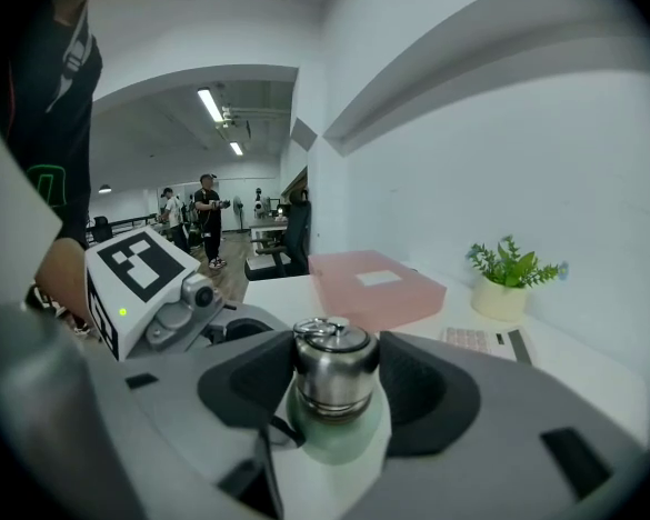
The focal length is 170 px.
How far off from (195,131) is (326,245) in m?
4.516

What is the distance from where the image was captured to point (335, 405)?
0.272 feet

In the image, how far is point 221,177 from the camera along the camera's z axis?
411.9 cm

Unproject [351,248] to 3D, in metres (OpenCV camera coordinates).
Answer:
(0.187, -0.081, 1.161)

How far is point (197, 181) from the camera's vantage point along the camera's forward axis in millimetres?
3985

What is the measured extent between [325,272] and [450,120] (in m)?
0.608

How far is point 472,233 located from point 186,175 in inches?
243.54

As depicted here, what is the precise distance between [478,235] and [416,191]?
288mm

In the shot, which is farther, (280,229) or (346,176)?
(280,229)

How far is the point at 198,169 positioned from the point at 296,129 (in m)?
4.706

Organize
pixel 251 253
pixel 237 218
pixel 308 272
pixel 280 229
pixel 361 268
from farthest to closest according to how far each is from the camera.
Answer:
pixel 237 218, pixel 251 253, pixel 280 229, pixel 308 272, pixel 361 268

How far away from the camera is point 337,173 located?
112.8 centimetres

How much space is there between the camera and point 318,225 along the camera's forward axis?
122.7 centimetres

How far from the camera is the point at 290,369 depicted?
0.090 m

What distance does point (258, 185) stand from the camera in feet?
14.399

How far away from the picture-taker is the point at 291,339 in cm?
9.2

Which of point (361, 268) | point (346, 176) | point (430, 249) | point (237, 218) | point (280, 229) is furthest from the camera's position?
point (237, 218)

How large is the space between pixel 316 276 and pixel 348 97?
85.5 cm

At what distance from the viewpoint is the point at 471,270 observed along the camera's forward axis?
395 mm

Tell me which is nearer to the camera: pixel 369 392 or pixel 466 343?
pixel 369 392

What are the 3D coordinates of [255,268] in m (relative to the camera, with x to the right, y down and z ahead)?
(-0.608, 0.076, 1.409)

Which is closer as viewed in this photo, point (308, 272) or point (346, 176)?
point (346, 176)

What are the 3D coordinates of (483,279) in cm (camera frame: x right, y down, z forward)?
(35.4, 4.9, 28.6)
